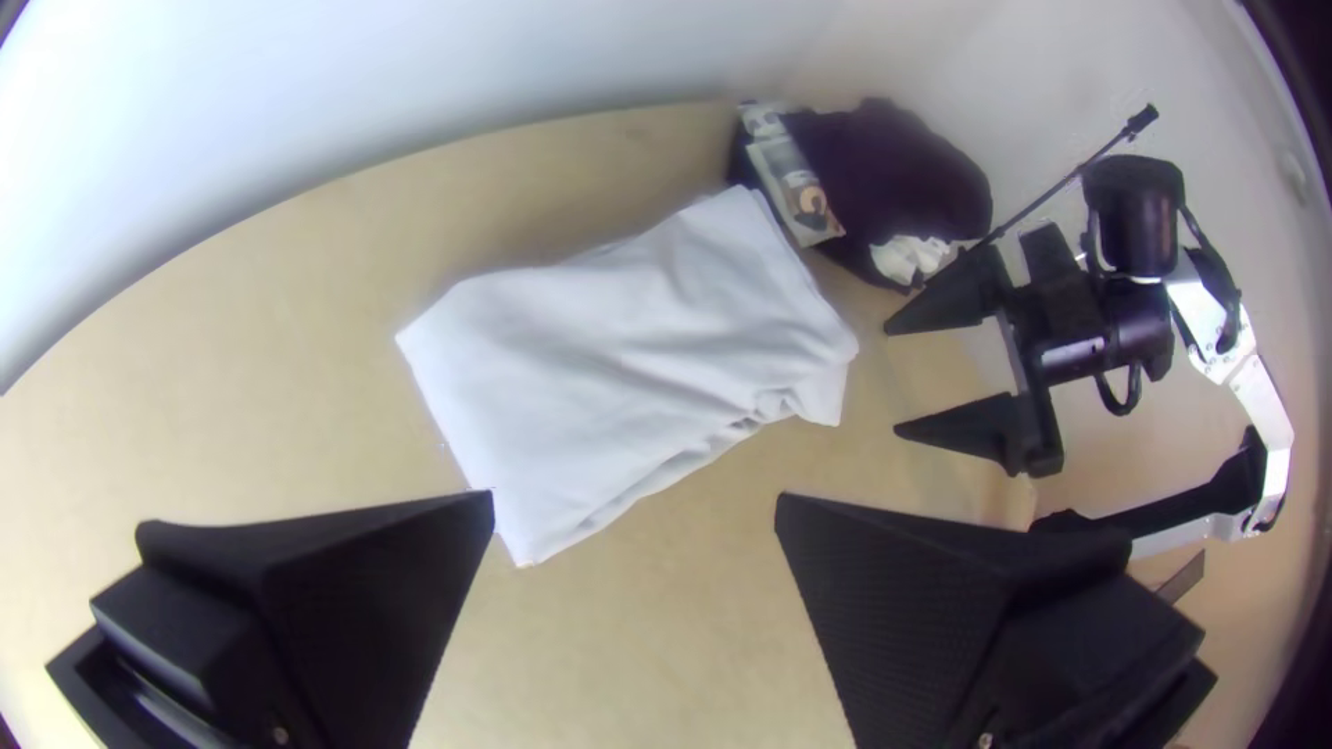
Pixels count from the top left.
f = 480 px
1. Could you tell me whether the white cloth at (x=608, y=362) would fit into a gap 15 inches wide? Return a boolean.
True
